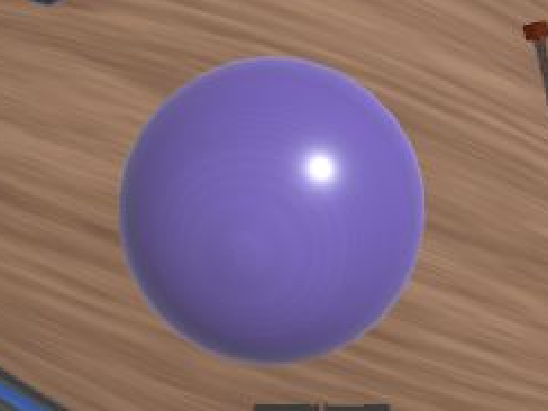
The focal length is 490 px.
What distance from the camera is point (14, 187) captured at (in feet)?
0.319

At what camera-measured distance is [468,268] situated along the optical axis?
0.089 metres

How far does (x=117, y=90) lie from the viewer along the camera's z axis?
9.0 centimetres

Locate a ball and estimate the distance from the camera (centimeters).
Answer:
[270,212], 4.8 centimeters

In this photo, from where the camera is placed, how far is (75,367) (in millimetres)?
104

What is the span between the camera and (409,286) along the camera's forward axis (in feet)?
0.298

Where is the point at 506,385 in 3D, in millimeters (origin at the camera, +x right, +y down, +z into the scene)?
(50, 38, 92)

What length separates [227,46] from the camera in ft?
0.284

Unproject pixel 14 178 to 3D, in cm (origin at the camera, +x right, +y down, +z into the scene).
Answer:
(-5.6, -0.7, 9.7)

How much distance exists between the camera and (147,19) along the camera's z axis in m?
0.087

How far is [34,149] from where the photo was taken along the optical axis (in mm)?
95

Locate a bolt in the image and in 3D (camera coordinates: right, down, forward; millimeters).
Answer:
[544,68], at (48, -26, 77)
